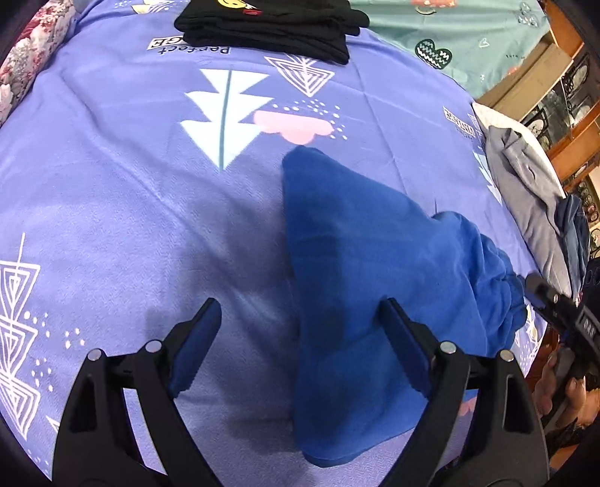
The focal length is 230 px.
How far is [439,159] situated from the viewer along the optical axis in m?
0.319

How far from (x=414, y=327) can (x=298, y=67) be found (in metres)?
0.337

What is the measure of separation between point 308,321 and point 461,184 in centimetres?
37.0

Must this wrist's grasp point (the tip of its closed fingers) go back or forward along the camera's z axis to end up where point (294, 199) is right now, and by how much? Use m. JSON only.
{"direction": "forward", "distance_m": 0.025}

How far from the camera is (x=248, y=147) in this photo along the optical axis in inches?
7.74

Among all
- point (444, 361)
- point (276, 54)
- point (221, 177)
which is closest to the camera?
point (444, 361)

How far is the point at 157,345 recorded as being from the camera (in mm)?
67

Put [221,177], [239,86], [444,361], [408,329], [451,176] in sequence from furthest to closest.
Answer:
[451,176] → [239,86] → [221,177] → [408,329] → [444,361]

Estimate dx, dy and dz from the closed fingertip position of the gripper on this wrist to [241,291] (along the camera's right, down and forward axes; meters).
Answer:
(-0.039, 0.001, 0.018)

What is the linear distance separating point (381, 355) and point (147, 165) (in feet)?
0.711

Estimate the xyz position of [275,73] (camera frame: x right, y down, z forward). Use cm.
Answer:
(-3.3, -21.9, 24.9)

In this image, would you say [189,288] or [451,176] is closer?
[189,288]

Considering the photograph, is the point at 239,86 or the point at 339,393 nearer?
the point at 339,393

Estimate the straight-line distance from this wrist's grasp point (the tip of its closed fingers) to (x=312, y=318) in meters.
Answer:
0.015

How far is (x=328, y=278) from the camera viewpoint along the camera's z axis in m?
0.124

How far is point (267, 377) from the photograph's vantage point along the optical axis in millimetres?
126

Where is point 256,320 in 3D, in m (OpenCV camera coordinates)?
(-0.028, 0.054, 0.142)

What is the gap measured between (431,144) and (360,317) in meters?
0.350

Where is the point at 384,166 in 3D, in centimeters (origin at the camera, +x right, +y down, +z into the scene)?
(10.1, -8.6, 25.2)

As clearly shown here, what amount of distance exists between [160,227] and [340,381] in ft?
0.504

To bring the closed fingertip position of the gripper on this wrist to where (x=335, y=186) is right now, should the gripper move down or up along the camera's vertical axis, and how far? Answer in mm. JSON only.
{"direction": "up", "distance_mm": 69}

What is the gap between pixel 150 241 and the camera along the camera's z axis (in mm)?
140

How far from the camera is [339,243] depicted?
129 mm

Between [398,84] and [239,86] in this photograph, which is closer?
[239,86]

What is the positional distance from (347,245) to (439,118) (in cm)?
46.9

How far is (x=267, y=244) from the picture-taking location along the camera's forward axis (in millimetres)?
169

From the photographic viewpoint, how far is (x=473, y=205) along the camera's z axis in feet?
1.035
